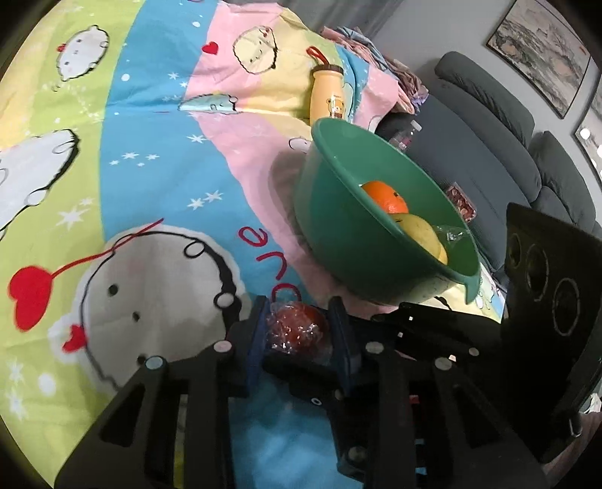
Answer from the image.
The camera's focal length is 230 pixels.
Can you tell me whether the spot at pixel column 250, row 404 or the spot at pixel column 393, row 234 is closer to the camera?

The spot at pixel column 250, row 404, I think.

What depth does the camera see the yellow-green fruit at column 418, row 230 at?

Approximately 156 millimetres.

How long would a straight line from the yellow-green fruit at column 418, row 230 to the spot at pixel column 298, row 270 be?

Roughly 95 millimetres.

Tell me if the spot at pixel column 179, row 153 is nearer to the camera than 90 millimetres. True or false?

False.

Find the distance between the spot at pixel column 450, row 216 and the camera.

Estimated at 230 millimetres.

